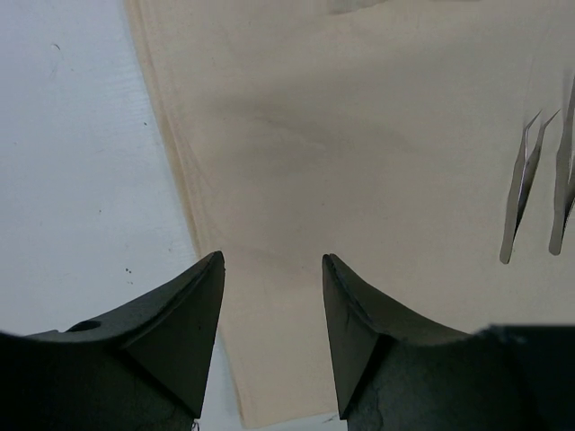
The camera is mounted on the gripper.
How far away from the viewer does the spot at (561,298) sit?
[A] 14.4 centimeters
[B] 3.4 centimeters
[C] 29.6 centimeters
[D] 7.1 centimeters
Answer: C
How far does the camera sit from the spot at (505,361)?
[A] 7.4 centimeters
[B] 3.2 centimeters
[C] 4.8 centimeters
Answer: B
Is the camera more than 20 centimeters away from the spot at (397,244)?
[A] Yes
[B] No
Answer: A
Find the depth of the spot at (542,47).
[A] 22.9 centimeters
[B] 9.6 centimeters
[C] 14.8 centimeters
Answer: A
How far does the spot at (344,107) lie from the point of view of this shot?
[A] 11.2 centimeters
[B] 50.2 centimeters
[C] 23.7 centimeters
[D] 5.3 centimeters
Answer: C
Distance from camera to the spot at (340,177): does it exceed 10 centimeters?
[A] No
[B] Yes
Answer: B
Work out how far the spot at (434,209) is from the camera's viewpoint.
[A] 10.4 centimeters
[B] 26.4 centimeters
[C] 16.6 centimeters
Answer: B
